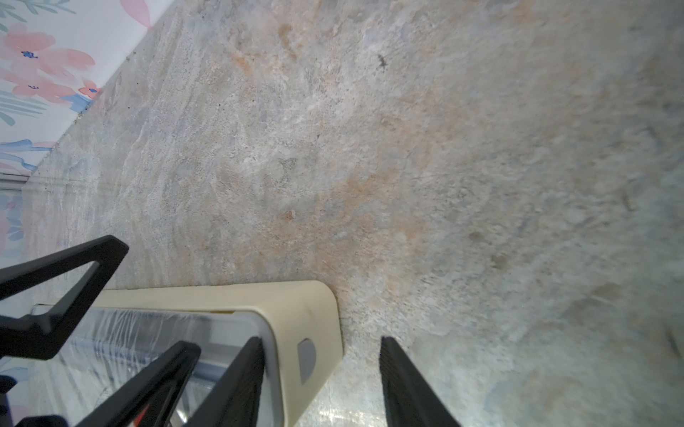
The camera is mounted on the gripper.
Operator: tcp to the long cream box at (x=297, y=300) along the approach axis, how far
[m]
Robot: 0.027 m
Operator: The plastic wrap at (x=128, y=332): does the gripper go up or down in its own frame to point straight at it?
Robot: Down
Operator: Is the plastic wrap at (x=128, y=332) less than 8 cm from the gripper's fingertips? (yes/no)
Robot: No
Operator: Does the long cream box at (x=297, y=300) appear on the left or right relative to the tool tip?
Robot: Left
